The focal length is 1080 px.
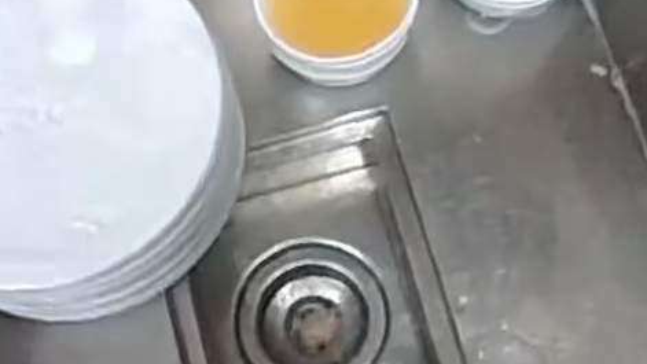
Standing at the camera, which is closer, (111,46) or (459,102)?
(111,46)

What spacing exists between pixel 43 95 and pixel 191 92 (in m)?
0.09

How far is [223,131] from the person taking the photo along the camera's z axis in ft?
2.21

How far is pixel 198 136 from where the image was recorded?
2.197 ft

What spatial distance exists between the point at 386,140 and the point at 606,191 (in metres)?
0.16

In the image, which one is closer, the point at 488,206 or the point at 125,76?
the point at 125,76

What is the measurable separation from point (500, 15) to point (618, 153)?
136mm

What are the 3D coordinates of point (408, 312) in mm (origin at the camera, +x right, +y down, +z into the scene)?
(65, 99, 819)

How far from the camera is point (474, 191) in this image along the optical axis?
0.77m

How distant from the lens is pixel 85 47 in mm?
684

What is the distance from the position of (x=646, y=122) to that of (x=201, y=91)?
0.32 metres

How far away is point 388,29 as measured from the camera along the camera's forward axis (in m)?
0.72

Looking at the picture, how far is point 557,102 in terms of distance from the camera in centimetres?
77.5

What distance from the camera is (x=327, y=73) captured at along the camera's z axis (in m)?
0.73

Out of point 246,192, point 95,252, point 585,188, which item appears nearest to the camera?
point 95,252

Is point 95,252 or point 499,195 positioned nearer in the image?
point 95,252

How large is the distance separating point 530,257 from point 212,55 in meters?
0.26

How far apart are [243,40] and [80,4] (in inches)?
6.05

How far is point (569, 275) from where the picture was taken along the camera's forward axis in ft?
2.43

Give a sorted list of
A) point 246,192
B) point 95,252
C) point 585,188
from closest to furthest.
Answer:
point 95,252 < point 585,188 < point 246,192

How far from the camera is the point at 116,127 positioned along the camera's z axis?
2.213 feet

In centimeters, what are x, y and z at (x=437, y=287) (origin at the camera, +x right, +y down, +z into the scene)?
(8.0, 7.4, 75.6)

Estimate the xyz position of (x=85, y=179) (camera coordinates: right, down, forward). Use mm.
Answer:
(-145, -2, 665)
